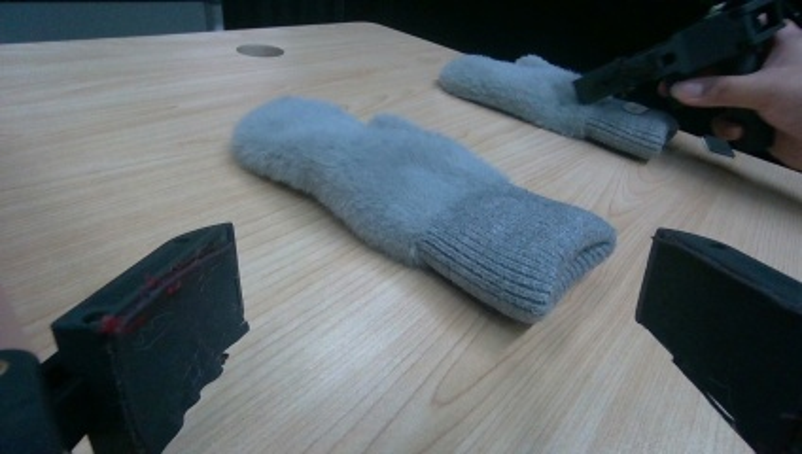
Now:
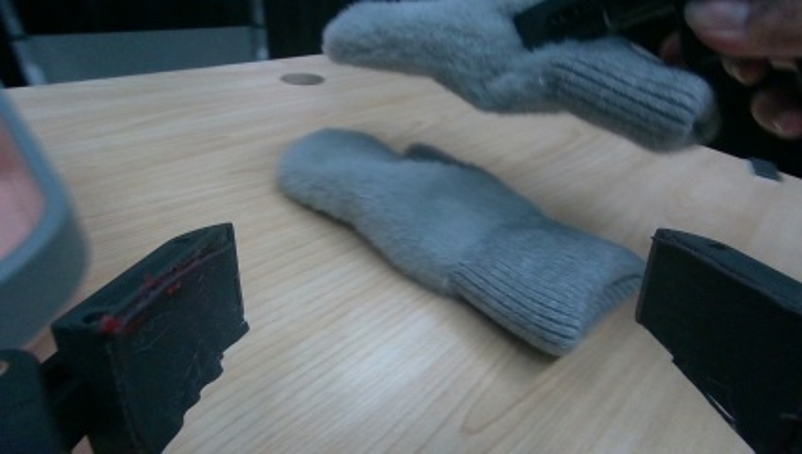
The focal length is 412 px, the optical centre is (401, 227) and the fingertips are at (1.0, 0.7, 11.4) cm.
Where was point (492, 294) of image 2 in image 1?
[462, 262]
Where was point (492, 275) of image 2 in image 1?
[462, 242]
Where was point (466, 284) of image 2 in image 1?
[434, 253]
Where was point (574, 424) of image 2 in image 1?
[546, 392]
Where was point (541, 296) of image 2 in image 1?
[513, 262]
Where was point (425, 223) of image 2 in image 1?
[391, 191]
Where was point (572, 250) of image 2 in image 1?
[543, 216]
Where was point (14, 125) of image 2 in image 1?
out of view
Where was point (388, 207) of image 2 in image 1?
[352, 174]
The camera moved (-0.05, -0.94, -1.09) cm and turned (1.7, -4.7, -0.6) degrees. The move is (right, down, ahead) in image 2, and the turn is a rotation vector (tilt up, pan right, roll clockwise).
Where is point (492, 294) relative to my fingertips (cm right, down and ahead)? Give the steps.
In image 1: (462, 262)
Lens distortion: small
Corrected for the turn = (462, 262) rotated by (-1.7, 4.7, 0.6) degrees = (497, 276)
Disparity in y = 276 - 294 = -18 px
Pixels from centre = 276 - 227 = 49 px
Depth = (focal length * move down - pixels from centre * move ahead) / disparity = (412 * (-0.94) - 49 * (-1.09)) / (-18) = (-387.28 - (-53.41)) / (-18) = -333.87 / (-18) = 18.5 cm
Right of the camera = (x - centre x) * depth / focal length = (492 - 401) * 18.5 / 412 = 4.1 cm
Down from the camera = (y - centre y) * depth / focal length = (294 - 227) * 18.5 / 412 = 3.0 cm
Offset = (right, down, depth) - fingertips = (4.1, 3.0, 18.5) - (1.0, 0.7, 11.4) = (3.1, 2.3, 7.1) cm
Is that point where the fingertips would close? no
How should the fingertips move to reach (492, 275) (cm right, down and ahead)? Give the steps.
In image 1: (462, 242)
Lens distortion: small
Corrected for the turn = (462, 242) rotated by (-1.7, 4.7, 0.6) degrees = (497, 255)
Disparity in y = 255 - 275 = -20 px
Pixels from centre = 255 - 227 = 28 px
Depth = (focal length * move down - pixels from centre * move ahead) / disparity = (412 * (-0.94) - 28 * (-1.09)) / (-20) = (-387.28 - (-30.52)) / (-20) = -356.76 / (-20) = 17.8 cm
Right of the camera = (x - centre x) * depth / focal length = (492 - 401) * 17.8 / 412 = 3.9 cm
Down from the camera = (y - centre y) * depth / focal length = (275 - 227) * 17.8 / 412 = 2.1 cm
Offset = (right, down, depth) - fingertips = (3.9, 2.1, 17.8) - (1.0, 0.7, 11.4) = (2.9, 1.4, 6.4) cm
Is that point where the fingertips would close? no
